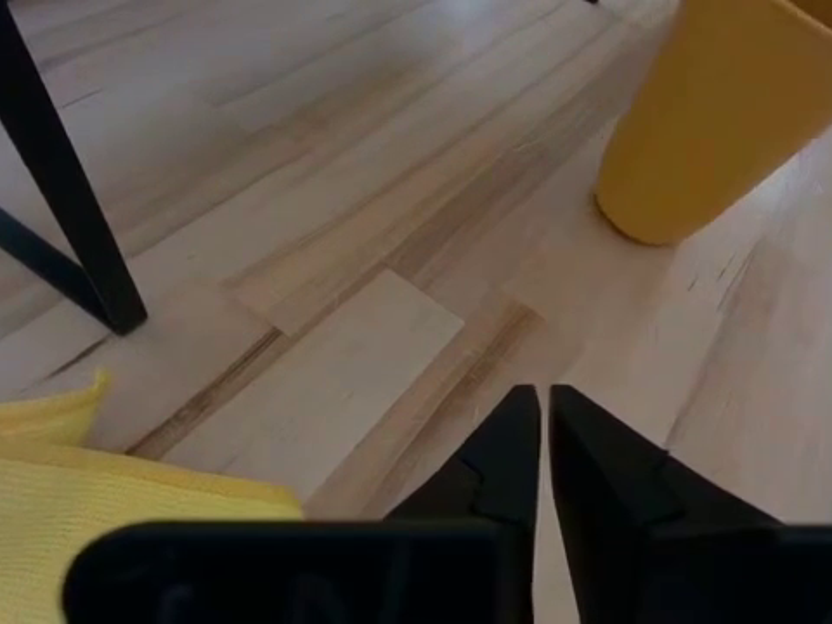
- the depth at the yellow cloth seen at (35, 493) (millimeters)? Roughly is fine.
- about 143 mm
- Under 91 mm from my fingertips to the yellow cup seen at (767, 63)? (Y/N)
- N
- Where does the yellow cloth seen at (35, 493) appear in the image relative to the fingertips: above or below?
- below
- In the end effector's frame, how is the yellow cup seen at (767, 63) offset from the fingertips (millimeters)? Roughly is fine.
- right 80 mm / up 72 mm / forward 107 mm
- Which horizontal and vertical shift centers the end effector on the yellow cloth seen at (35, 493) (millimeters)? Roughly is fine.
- left 129 mm / down 36 mm
